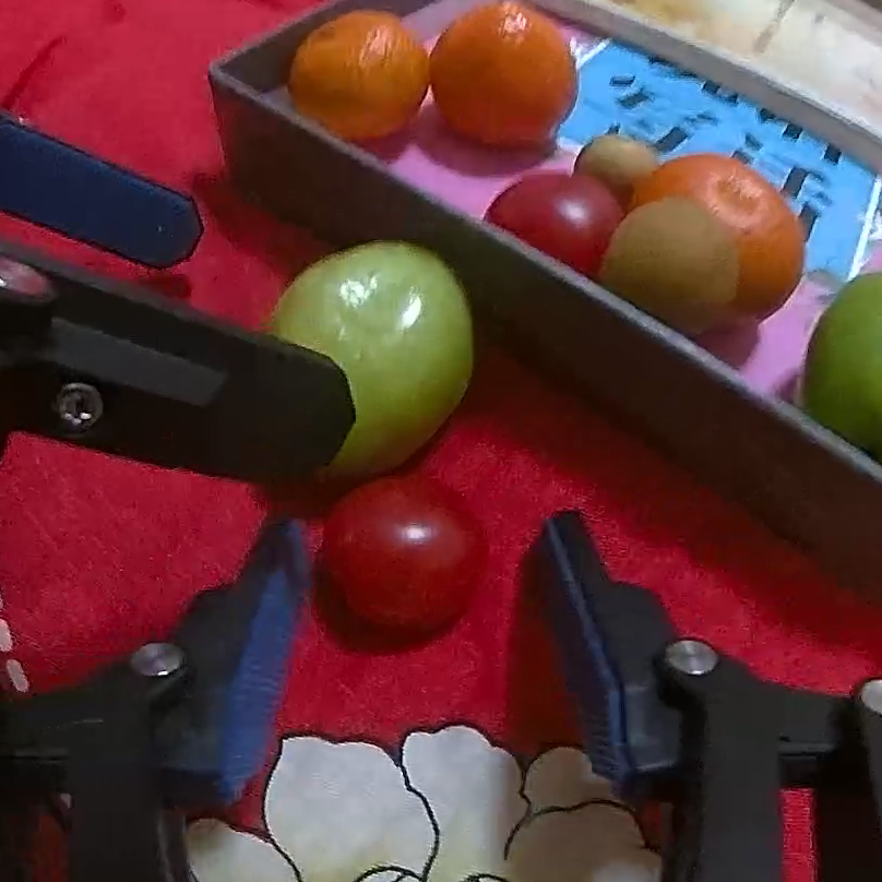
If someone slid the red tomato located at (403, 551) over to the green fruit located at (379, 346), would it travel up or down in the frame? up
is a 1 centimetre opening between the fingers too small for the red tomato located at (403, 551)? Return a boolean. True
